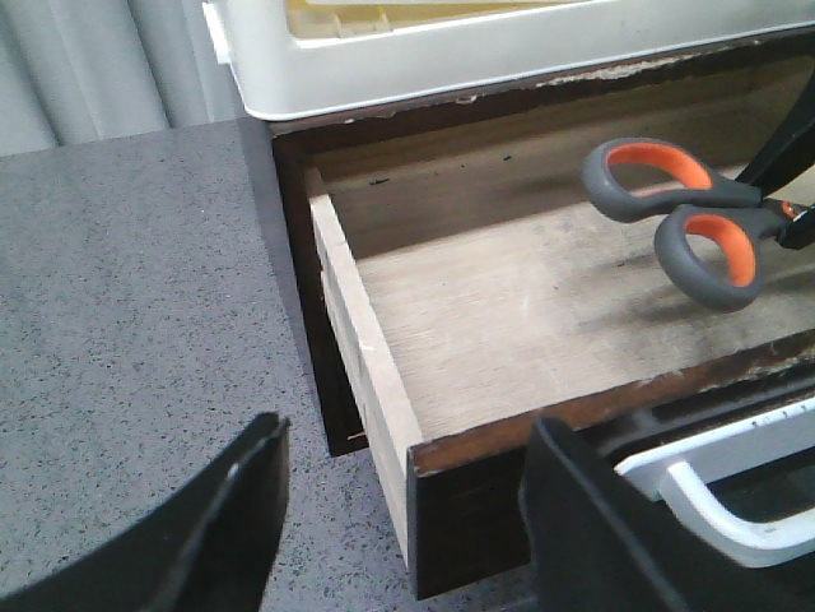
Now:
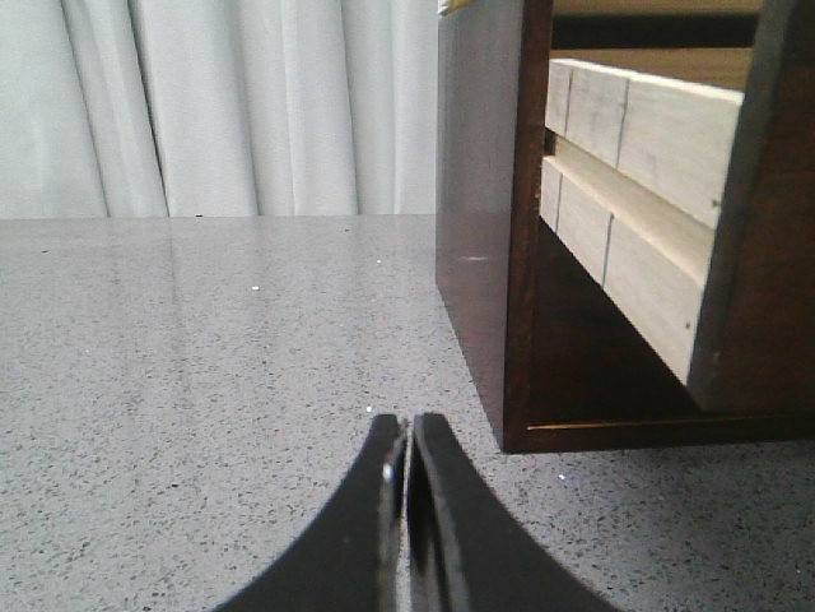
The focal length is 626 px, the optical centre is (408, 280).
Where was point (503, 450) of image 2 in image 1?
[331, 454]
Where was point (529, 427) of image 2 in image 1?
[348, 437]
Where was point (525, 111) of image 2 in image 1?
[295, 244]
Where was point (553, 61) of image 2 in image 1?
[314, 206]
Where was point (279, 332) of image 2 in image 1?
[118, 340]
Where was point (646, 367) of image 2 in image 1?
hidden
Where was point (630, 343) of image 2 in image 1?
hidden
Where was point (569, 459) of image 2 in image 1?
hidden
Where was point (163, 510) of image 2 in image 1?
hidden
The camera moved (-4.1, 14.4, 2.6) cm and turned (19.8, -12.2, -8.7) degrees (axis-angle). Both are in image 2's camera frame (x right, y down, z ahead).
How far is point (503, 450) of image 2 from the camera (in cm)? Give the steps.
In image 1: (331, 454)
Lens distortion: small
Corrected for the turn = (331, 454) rotated by (-19.8, 12.2, 8.7) degrees = (416, 714)
Parallax in y = 714 - 450 = 264 px
Pixels from centre = 714 - 280 = 434 px
Depth = (focal length * move down - pixels from centre * move ahead) / parallax = (626 * 14.4 - 434 * 2.6) / 264 = (9014.4 - 1128.4) / 264 = 7886 / 264 = 29.9 cm
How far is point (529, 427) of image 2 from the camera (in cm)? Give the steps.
In image 1: (348, 437)
Lens distortion: small
Corrected for the turn = (348, 437) rotated by (-19.8, 12.2, 8.7) degrees = (438, 697)
Parallax in y = 697 - 427 = 270 px
Pixels from centre = 697 - 280 = 417 px
Depth = (focal length * move down - pixels from centre * move ahead) / parallax = (626 * 14.4 - 417 * 2.6) / 270 = (9014.4 - 1084.2) / 270 = 7930.2 / 270 = 29.4 cm
